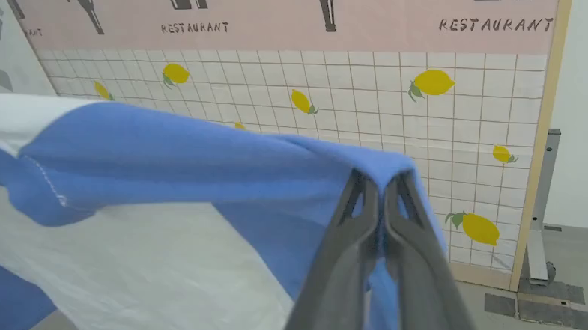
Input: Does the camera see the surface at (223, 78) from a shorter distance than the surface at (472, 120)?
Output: Nope.
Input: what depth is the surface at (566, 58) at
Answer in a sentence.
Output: It's 65.0 centimetres away.
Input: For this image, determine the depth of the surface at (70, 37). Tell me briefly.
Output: 101.3 centimetres.
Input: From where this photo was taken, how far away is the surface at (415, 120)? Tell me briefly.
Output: 69.4 centimetres, roughly.
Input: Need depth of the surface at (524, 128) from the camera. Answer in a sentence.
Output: I'd say 59.7 centimetres.
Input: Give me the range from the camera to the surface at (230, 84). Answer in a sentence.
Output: I'd say 86.2 centimetres.
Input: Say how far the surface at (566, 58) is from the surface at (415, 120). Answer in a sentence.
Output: The distance is about 34.2 centimetres.
